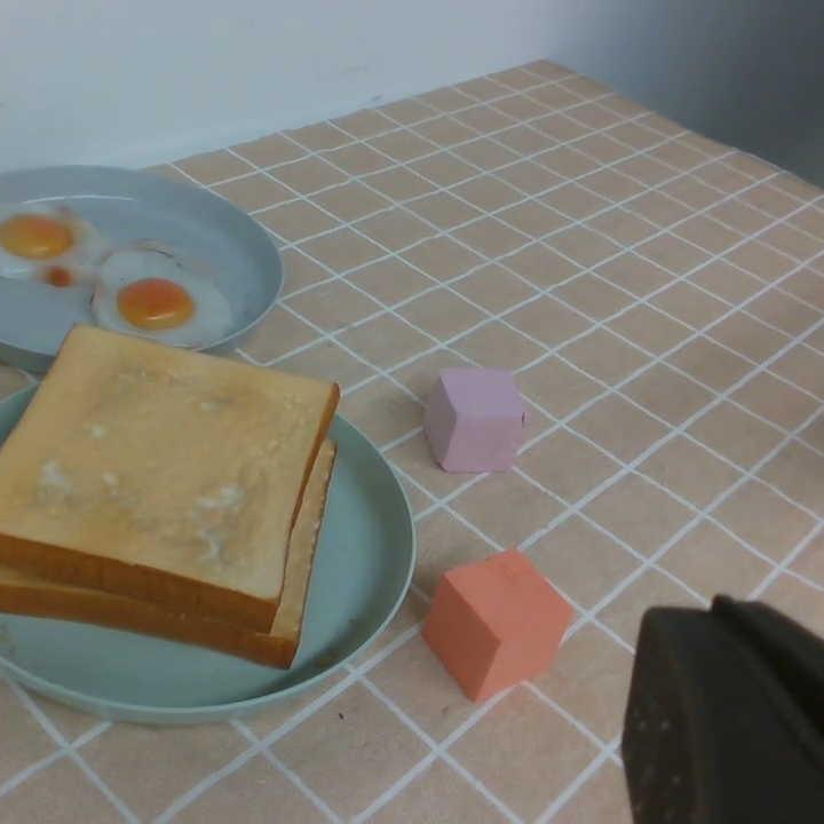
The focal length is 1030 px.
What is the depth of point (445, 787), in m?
0.346
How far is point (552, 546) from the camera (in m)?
0.445
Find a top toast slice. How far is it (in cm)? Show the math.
Position in the image: (132, 499)
Endpoints: (10, 435), (298, 507)
Apparent size = √((298 - 10)² + (507 - 435)²) = 297 px
True size ≈ 11.0 cm
Depth = focal length × true size / apparent size = 1030 × 11.0 / 297 = 38.1 cm
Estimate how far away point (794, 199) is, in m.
0.772
